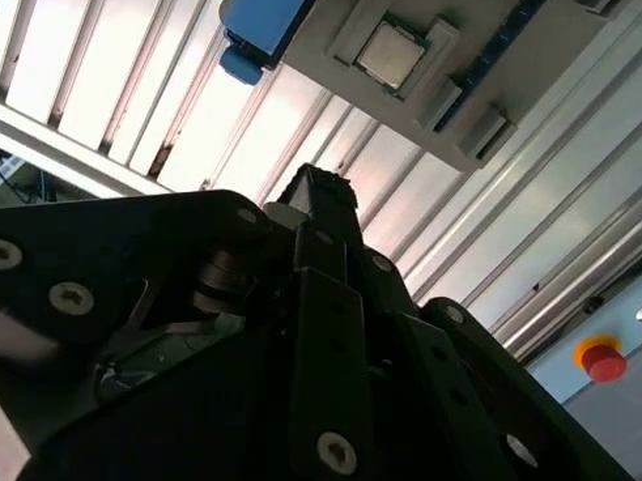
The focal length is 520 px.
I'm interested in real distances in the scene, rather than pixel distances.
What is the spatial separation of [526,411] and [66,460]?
0.084 meters

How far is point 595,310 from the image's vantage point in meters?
0.421

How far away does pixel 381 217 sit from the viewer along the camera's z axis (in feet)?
1.350

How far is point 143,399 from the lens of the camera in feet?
0.219

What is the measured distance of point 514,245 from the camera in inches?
16.75

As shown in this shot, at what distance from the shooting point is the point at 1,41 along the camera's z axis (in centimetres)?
33.5

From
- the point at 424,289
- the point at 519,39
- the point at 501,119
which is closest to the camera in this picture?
the point at 519,39

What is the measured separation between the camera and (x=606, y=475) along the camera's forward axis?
0.092m

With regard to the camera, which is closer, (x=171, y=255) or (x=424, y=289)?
(x=171, y=255)

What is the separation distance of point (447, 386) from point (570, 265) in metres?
0.393

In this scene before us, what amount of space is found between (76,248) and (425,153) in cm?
33.0

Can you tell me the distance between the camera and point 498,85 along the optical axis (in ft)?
1.138

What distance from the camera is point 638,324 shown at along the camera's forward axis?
418 mm

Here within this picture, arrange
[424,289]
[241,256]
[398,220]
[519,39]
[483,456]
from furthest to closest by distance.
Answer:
[424,289]
[398,220]
[519,39]
[241,256]
[483,456]

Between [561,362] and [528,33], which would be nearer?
[528,33]

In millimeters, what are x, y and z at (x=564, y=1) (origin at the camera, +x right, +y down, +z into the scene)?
(147, -145, 320)

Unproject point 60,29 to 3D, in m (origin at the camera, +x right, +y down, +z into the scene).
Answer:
(-0.174, -0.142, 0.332)

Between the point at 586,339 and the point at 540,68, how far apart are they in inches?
8.54

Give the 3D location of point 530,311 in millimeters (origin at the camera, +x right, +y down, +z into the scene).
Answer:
(181, 62, 463)

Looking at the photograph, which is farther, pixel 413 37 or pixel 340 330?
pixel 413 37

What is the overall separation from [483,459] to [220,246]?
0.059 m

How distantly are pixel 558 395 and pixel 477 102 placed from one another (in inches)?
10.61

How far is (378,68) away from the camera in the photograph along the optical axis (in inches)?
13.09
